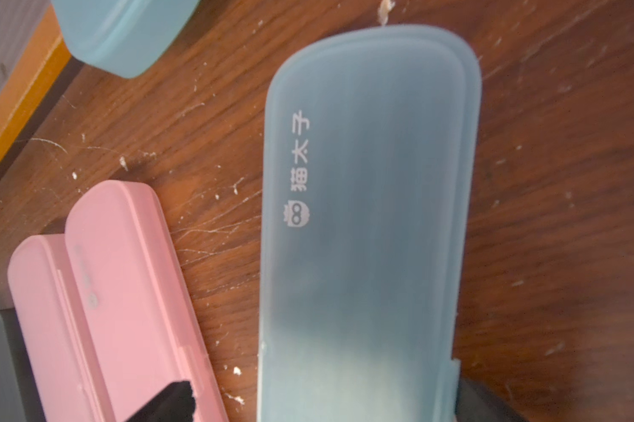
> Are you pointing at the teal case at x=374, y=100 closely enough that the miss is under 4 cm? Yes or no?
No
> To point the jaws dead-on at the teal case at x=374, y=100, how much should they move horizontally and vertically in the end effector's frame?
1.9 cm to the right; 8.4 cm up
